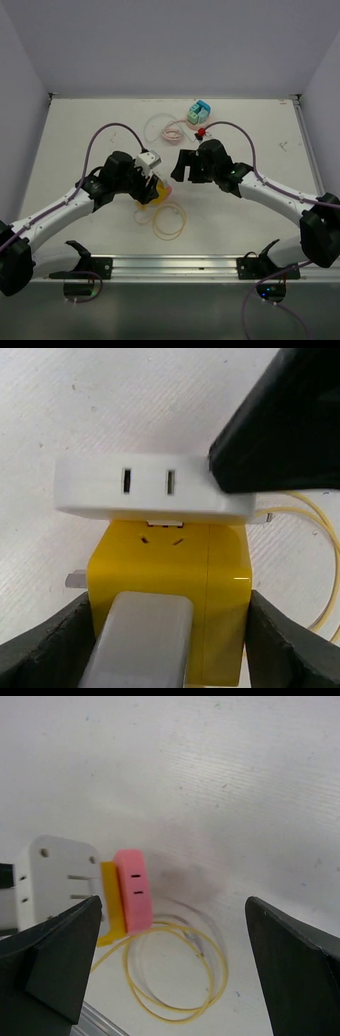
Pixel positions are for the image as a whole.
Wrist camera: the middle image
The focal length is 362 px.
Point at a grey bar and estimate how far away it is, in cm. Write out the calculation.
Location: (133, 681)
Edges: (85, 670), (183, 683)
Size in the image = √((183 - 85)² + (683 - 670)²) = 99 px
Physical size ≈ 2.6 cm
Distance from the camera = focal length × physical size / size in the image = 362 × 2.6 / 99 = 9.5 cm
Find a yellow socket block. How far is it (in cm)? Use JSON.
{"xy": [172, 589], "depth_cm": 12.1}
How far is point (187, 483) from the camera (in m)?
0.10
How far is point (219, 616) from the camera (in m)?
0.13
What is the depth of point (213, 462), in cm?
9.0
